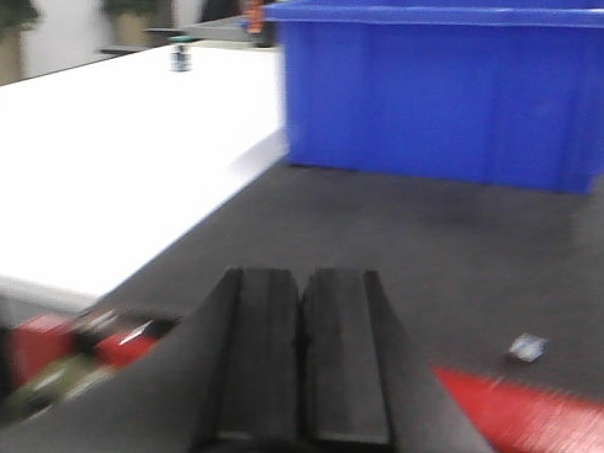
Prompt: how far is pixel 369,316 from pixel 480,324 in real life
Response: approx. 31.7 cm

Prompt: What is the true 3D distance from pixel 134,144 to pixel 582,229?
Response: approx. 56.9 cm

Prompt: From the camera, how far is pixel 46,112?
Response: approx. 97.1 cm

Prompt: Estimate the camera's range to pixel 369,316.
Response: approx. 10.3 cm

Prompt: Checking: how far is pixel 480,324 from my camera right now?
Response: approx. 39.9 cm

